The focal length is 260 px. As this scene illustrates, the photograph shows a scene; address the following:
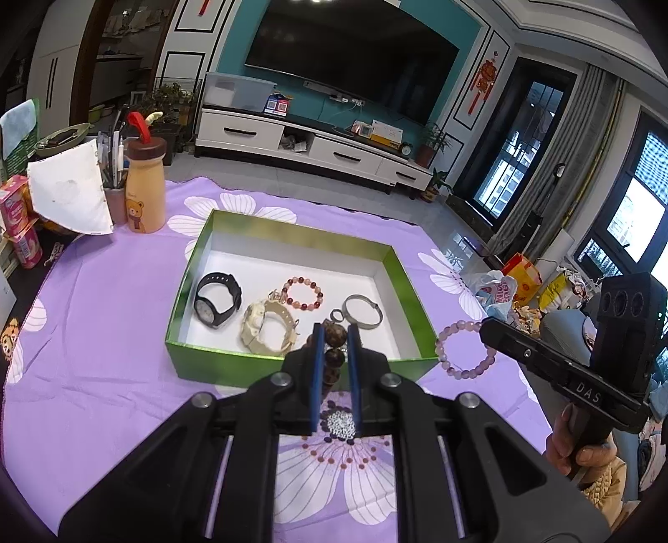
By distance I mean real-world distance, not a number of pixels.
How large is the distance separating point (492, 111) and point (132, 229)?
3.21 meters

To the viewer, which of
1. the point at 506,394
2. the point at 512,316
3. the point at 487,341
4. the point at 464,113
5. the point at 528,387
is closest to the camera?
the point at 487,341

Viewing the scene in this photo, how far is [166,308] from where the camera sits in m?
0.25

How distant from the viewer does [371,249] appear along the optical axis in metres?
0.39

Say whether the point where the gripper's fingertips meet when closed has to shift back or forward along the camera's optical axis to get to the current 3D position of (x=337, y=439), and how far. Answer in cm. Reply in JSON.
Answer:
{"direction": "forward", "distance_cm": 8.5}

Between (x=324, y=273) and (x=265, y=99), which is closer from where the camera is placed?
(x=324, y=273)

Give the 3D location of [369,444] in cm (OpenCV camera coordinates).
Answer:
(3.7, 18.8, 21.9)

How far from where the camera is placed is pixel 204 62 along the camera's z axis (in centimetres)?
125.9

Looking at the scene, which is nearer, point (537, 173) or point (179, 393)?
point (179, 393)

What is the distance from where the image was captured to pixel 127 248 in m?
0.28

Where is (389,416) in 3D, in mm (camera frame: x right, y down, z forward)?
(17, 46, 67)

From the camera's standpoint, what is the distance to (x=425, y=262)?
0.56m

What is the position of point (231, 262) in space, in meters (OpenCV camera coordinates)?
(-0.146, -0.004, 0.346)

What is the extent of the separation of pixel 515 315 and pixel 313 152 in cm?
172.0

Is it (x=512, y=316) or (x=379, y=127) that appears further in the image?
(x=379, y=127)

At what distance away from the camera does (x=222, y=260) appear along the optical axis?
13.42 inches

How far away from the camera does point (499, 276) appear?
1.01 m

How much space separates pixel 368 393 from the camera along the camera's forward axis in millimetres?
75

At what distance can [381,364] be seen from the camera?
0.09m

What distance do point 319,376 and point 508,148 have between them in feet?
11.17

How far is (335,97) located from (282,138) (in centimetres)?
60.6

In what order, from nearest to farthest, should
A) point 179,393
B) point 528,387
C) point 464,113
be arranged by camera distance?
1. point 179,393
2. point 528,387
3. point 464,113

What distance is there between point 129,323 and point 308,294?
0.794ft

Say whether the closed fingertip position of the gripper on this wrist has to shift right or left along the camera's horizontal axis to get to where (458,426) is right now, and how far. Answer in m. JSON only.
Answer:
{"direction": "right", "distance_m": 0.037}

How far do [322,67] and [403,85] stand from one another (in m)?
0.73

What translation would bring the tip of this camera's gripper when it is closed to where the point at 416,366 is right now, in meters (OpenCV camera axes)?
(0.087, 0.073, 0.117)

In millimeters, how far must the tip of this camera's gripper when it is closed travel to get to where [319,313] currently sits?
209
